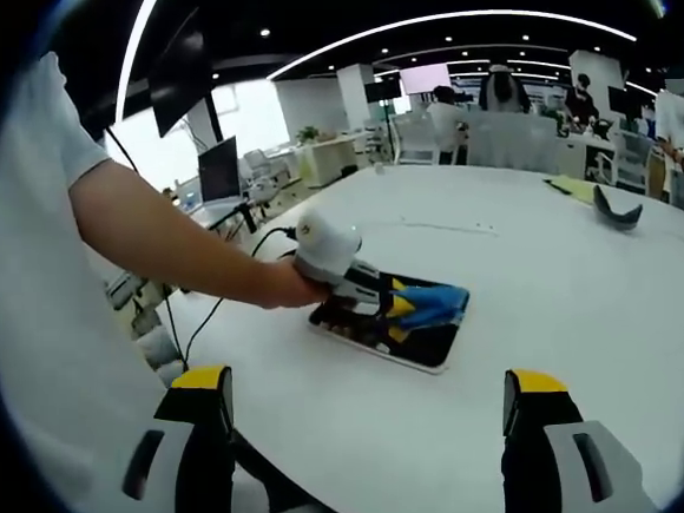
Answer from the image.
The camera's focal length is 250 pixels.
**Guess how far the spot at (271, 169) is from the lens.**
4.20 m

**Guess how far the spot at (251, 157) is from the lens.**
3.88 m

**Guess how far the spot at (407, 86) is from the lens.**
2.45 m

